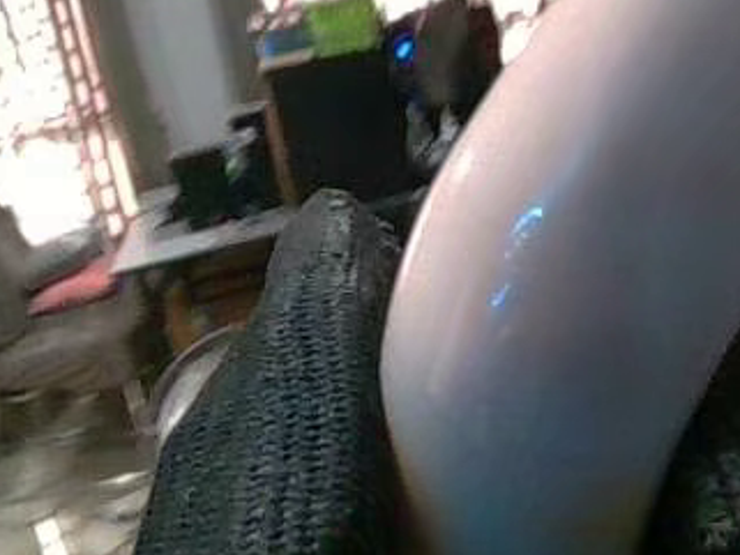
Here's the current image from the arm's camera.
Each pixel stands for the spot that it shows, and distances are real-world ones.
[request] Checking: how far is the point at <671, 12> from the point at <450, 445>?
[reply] About 3.2 centimeters
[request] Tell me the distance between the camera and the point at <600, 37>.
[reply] About 6.1 centimeters
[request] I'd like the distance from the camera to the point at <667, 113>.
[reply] About 5.9 centimeters
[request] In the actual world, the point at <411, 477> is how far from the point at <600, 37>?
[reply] About 3.2 centimeters
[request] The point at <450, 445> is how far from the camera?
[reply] About 6.2 centimeters
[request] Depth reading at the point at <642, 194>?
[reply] About 5.9 centimeters
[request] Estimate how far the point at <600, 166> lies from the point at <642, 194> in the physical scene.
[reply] About 0.3 centimeters
